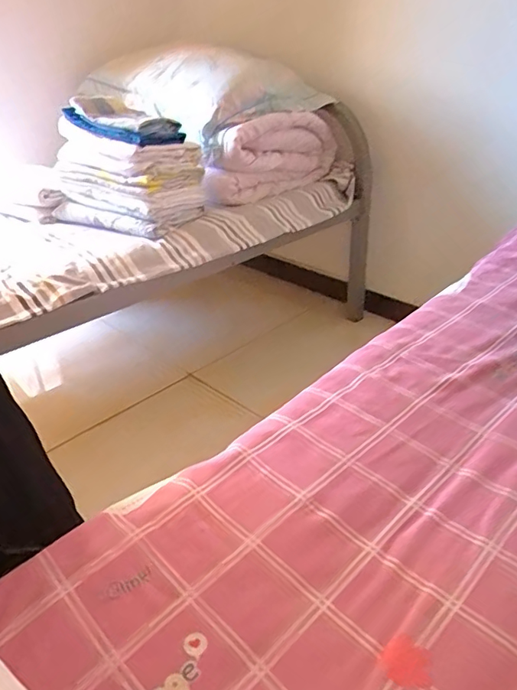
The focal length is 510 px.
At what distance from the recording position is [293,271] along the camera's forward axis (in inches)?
82.21

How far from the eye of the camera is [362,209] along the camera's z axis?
1.585 metres

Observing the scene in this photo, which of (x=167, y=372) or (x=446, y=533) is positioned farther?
(x=167, y=372)

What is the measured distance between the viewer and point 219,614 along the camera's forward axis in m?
0.391

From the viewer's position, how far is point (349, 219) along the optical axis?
5.545 ft

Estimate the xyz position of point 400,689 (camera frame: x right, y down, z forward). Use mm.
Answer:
(96, 232, 347)

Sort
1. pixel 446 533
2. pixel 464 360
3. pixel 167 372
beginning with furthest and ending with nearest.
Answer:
pixel 167 372
pixel 464 360
pixel 446 533

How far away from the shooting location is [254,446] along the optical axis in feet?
1.773

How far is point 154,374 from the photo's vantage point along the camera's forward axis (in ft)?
5.529

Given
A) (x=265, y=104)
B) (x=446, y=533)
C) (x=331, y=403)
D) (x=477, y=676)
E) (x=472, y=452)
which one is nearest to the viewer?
(x=477, y=676)

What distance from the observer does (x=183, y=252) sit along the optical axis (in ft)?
3.845

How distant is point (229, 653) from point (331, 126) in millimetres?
1377

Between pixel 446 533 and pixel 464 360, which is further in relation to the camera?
pixel 464 360

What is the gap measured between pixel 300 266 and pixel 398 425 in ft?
5.007

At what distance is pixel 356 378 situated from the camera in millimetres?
645

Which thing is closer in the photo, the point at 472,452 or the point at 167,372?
the point at 472,452

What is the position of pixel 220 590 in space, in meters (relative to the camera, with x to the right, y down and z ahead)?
(-0.030, 0.194, 0.407)

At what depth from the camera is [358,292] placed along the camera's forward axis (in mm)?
1765

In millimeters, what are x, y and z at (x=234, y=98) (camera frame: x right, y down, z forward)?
(-60, -615, 1283)

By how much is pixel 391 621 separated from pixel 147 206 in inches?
39.26

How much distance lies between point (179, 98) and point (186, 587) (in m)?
1.301

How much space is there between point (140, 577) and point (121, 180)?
963mm

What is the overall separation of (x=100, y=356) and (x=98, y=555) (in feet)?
4.563
